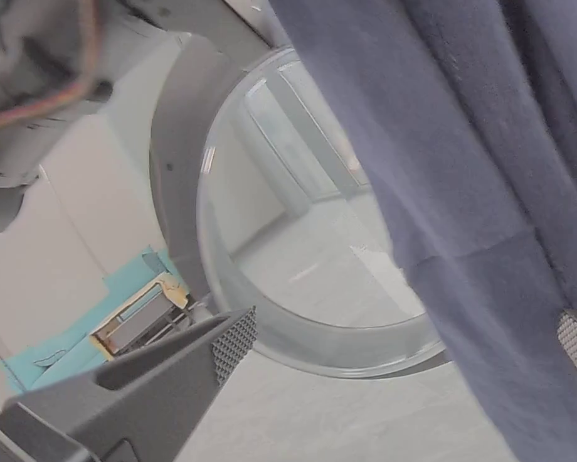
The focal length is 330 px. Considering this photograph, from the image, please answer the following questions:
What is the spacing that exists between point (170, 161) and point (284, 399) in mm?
857

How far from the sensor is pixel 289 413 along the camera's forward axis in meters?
0.900

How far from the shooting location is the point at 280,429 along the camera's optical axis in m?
0.865

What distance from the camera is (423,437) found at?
535 millimetres

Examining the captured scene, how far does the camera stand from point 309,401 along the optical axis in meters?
0.883

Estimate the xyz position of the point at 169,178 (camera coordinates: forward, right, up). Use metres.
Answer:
(0.343, -0.124, 0.049)

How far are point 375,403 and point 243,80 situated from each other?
2.314ft

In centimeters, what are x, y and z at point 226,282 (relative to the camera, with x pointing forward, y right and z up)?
(29.4, -5.4, -4.5)

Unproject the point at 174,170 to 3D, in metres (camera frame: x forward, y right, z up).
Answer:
(0.337, -0.117, 0.057)

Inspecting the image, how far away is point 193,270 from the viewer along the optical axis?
379mm

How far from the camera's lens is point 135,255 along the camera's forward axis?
342.7 centimetres

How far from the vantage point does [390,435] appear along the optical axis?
596 millimetres

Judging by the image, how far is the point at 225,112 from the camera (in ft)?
0.984

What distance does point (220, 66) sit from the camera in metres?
0.283
